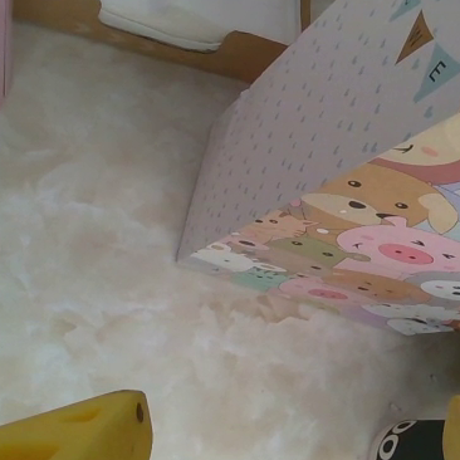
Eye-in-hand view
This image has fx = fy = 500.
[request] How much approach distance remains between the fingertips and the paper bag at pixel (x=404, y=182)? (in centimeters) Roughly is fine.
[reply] 9
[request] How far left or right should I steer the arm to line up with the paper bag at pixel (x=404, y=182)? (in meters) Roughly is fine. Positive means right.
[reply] 0.03
